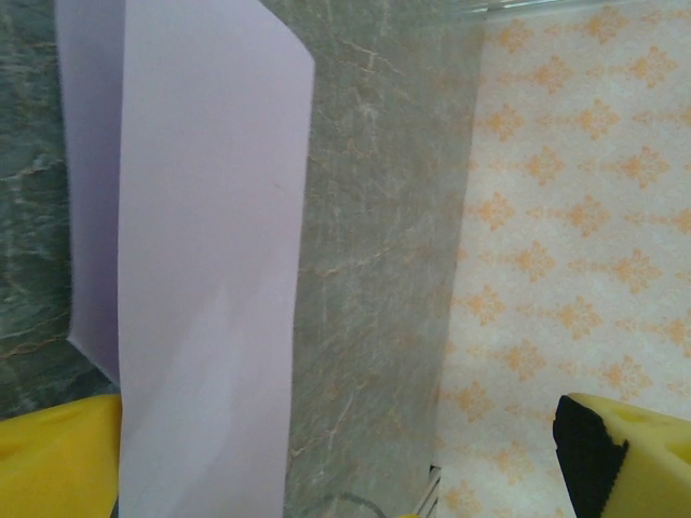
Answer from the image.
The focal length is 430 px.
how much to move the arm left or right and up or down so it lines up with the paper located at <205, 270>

Correction is 38 millimetres to the left and 19 millimetres up.

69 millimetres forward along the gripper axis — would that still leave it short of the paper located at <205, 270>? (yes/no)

No.

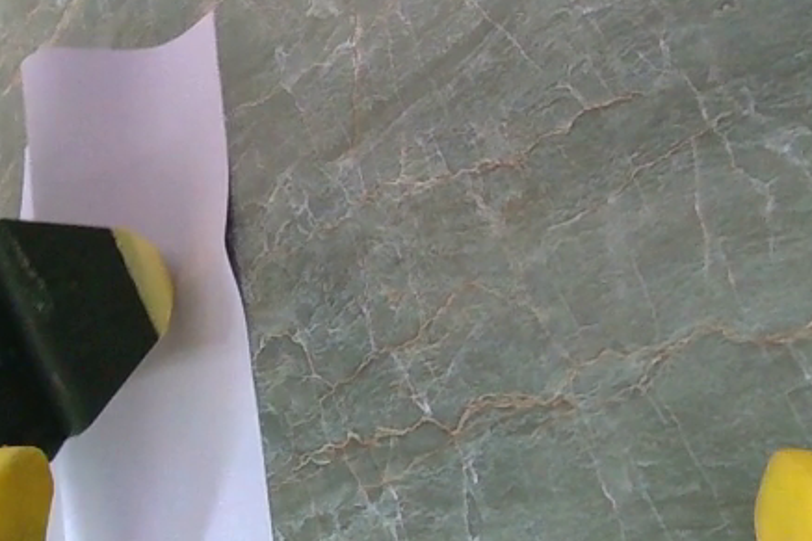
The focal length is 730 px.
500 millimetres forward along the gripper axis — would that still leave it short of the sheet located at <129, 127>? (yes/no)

No.

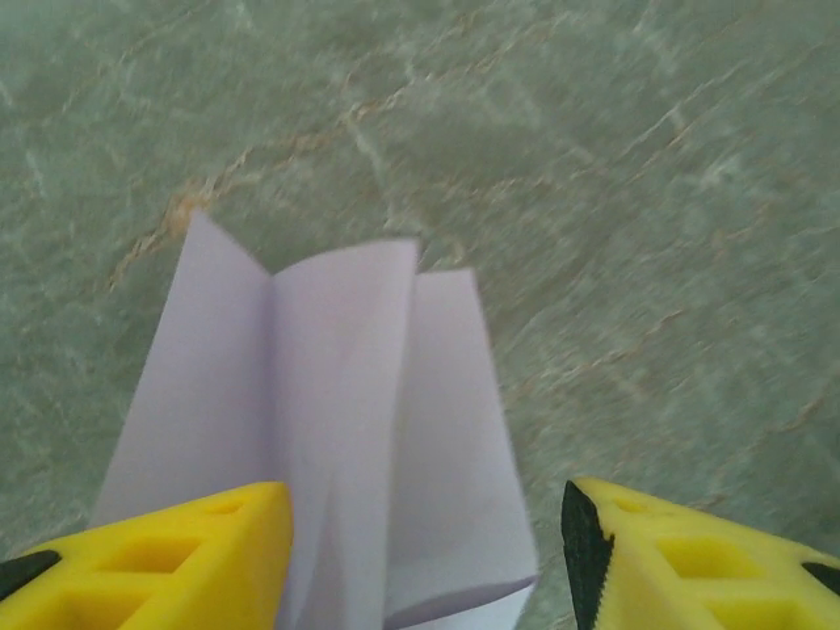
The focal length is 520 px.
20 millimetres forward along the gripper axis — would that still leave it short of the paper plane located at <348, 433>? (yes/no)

Yes.

